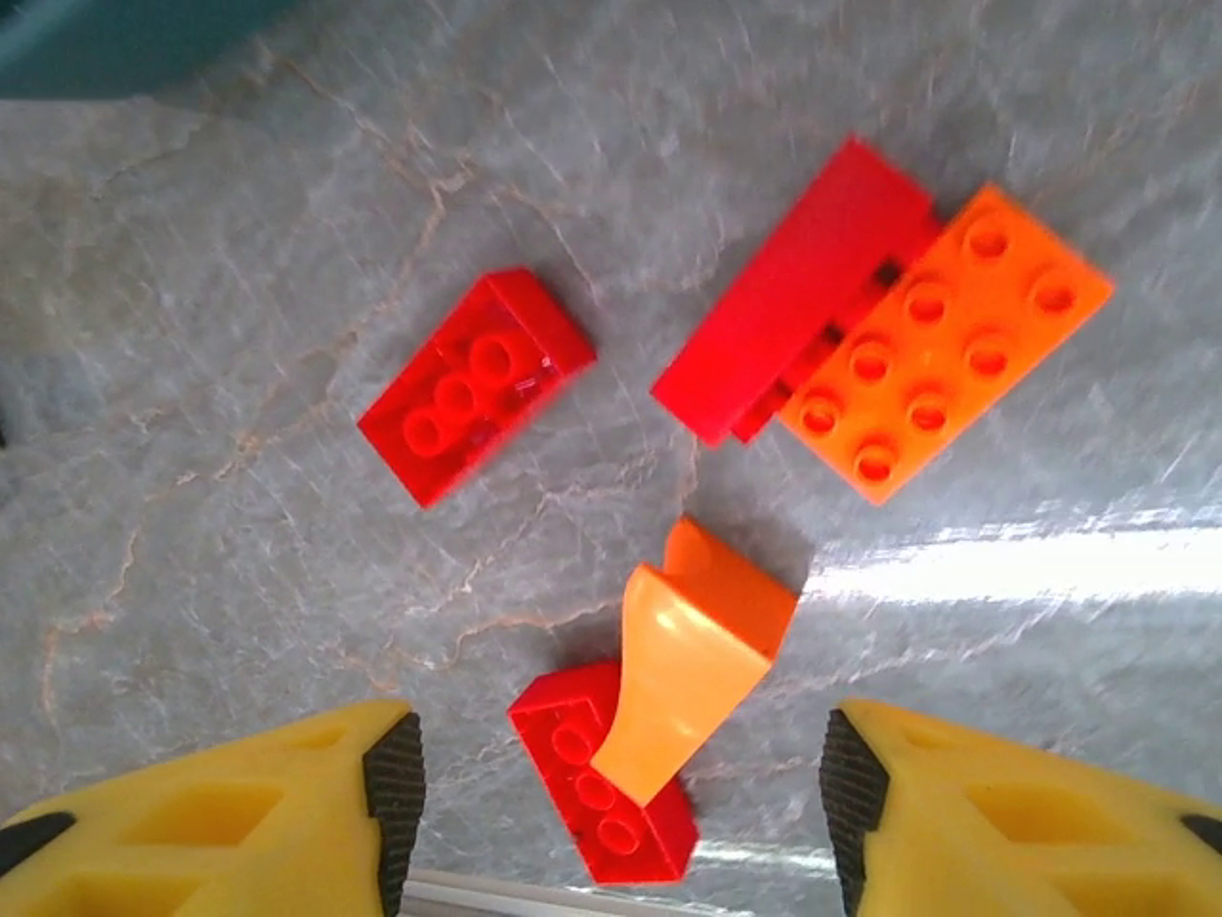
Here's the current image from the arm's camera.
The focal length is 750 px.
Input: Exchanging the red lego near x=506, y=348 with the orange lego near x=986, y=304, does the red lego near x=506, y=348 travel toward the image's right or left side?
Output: Right
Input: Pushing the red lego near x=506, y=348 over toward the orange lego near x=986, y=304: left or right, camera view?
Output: Right
